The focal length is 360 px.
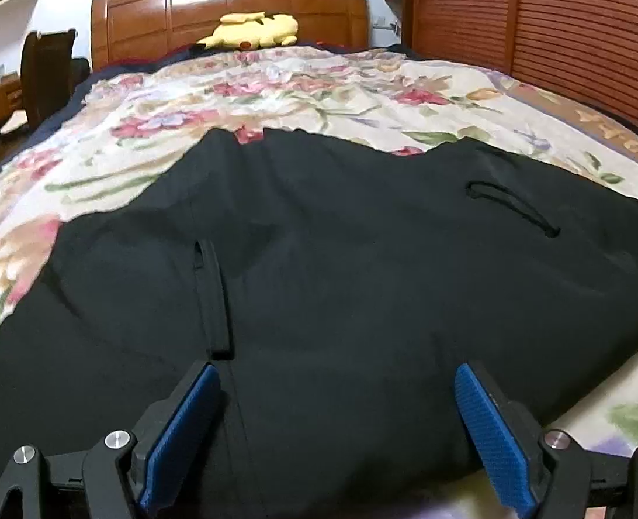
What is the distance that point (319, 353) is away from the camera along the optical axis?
0.455 feet

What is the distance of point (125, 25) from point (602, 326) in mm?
1992

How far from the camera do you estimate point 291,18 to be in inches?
55.52

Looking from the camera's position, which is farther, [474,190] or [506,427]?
[474,190]

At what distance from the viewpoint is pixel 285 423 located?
110 mm

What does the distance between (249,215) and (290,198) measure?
0.033 metres

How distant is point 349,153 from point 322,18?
5.658ft

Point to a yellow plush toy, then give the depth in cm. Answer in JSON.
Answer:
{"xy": [252, 31], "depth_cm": 136.3}

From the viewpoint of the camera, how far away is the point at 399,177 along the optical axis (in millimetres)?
261

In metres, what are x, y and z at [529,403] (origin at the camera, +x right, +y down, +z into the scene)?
(0.078, 0.053, 0.109)

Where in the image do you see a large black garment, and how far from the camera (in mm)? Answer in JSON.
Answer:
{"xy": [346, 303], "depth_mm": 160}

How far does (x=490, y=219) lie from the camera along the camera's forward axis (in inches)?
8.28

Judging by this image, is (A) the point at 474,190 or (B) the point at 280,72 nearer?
(A) the point at 474,190

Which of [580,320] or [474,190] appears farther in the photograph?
[474,190]

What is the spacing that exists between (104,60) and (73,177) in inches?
57.67

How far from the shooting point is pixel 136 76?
1.204 meters

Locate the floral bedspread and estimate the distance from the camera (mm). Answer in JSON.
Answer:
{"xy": [322, 92], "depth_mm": 730}

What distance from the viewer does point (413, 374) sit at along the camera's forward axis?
12.3cm

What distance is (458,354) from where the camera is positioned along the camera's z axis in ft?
0.418

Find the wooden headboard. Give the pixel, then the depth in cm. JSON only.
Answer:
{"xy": [227, 5], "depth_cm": 141.5}

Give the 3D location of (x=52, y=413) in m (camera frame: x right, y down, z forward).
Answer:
(-0.113, 0.062, 0.110)
